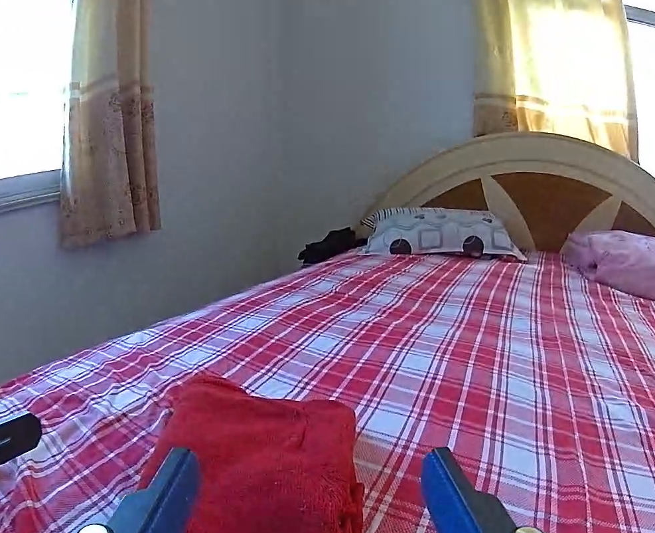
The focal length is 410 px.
The distance from the camera to the point at x=450, y=232 exceeds that to the point at x=416, y=515 by 1.2 m.
The z-distance from the camera to the point at x=312, y=260 is 1.9 m.
The distance from the point at x=251, y=28 to the point at x=482, y=315 is 2.0 m.
From the point at x=95, y=278 to the point at x=450, y=232 it is 1.4 m.
The distance from the camera to the point at x=457, y=306 is 0.9 m.
The point at x=482, y=315 has a depth from the camera of 0.8 m.
In terms of distance to the camera, between the point at x=251, y=28 and the point at x=95, y=278 the larger belongs to the point at x=251, y=28.
